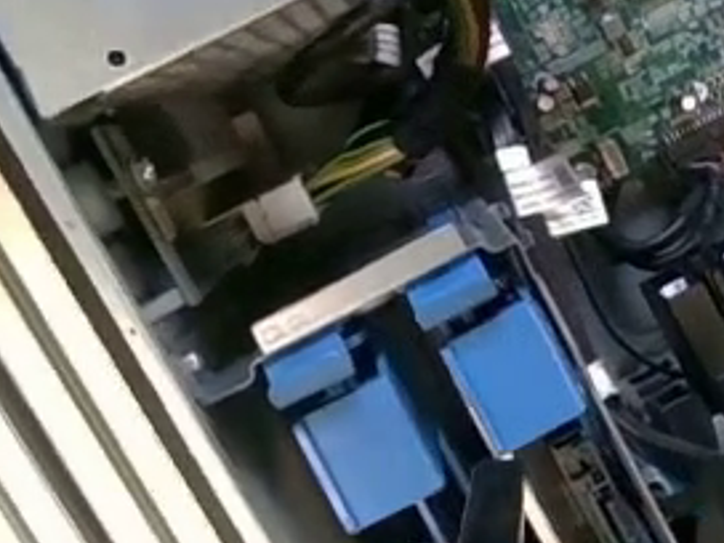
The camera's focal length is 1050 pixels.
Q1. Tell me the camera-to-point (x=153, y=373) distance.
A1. Estimated at 0.198 m.

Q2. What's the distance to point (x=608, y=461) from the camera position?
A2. It's about 0.224 m away.

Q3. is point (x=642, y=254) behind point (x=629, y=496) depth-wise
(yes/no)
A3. yes

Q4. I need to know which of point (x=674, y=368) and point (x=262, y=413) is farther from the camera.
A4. Point (x=674, y=368) is farther.

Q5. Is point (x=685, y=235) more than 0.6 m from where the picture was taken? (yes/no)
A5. no

